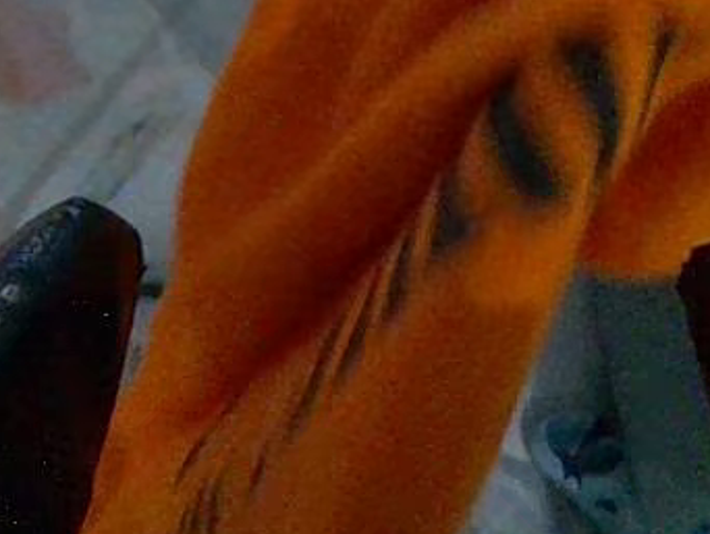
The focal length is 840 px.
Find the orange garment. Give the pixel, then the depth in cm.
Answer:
[499,104], 8.3 cm

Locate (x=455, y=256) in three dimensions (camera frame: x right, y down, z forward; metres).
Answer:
(0.009, -0.001, 0.079)

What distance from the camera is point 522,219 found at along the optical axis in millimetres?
80

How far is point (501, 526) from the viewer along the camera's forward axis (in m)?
0.80

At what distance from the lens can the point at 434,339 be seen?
0.257ft

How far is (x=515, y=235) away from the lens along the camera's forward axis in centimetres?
8.0

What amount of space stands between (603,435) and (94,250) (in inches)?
31.32

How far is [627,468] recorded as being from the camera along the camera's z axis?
0.80 meters

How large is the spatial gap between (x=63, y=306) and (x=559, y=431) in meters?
0.80

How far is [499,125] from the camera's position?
8.2cm

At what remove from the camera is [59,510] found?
0.08m

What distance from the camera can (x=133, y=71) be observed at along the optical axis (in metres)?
0.93

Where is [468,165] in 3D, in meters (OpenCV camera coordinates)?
(0.011, -0.010, 0.082)
